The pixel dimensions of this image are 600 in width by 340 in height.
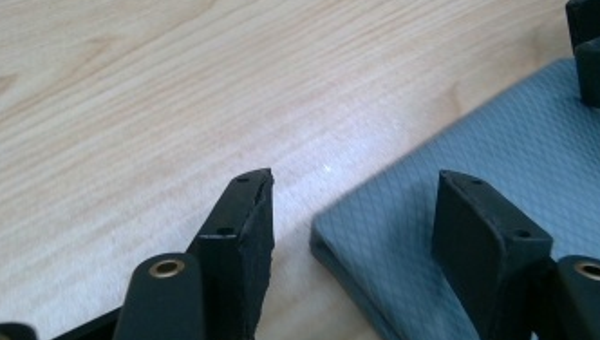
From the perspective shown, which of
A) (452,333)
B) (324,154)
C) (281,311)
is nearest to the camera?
(452,333)

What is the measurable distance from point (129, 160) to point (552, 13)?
0.623 feet

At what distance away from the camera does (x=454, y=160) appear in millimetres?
107

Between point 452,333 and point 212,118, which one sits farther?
point 212,118

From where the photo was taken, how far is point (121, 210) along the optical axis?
0.400 feet

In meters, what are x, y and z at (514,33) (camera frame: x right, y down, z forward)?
(0.094, -0.060, 0.168)

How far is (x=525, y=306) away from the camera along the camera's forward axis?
0.067 metres

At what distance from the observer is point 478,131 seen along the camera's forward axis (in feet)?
0.374

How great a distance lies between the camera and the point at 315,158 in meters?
0.133

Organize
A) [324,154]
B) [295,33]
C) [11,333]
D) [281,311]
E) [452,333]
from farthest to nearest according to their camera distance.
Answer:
1. [295,33]
2. [324,154]
3. [281,311]
4. [452,333]
5. [11,333]

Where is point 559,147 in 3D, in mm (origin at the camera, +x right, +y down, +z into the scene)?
(77, -7, 113)

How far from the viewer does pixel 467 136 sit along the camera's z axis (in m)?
0.112

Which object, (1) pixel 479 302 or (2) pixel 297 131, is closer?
(1) pixel 479 302

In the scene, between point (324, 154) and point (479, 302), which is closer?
point (479, 302)

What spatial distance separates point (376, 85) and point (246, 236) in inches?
3.82

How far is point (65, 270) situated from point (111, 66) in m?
0.078

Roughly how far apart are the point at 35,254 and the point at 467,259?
11.6cm

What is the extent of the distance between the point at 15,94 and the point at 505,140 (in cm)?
16.4

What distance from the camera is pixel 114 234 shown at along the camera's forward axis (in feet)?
0.388

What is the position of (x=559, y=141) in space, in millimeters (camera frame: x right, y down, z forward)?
(78, -8, 114)

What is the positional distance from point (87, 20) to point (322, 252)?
0.133 meters

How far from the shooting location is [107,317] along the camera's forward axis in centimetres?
6.5

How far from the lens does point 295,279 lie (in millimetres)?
113
